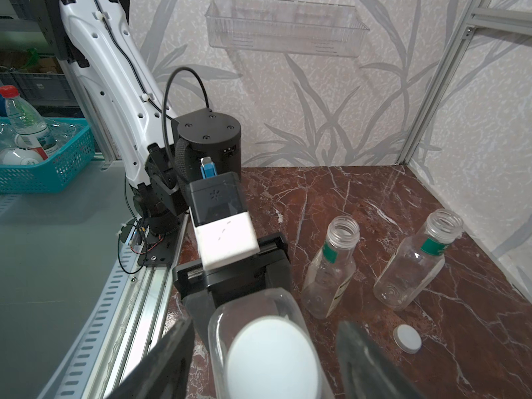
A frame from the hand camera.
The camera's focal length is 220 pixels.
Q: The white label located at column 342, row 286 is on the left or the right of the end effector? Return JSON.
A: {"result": "right"}
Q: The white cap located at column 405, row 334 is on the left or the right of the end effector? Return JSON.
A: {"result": "right"}
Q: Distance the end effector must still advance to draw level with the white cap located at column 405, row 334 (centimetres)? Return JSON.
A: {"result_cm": 18.9}
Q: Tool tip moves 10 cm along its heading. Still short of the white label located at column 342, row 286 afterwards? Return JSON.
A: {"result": true}
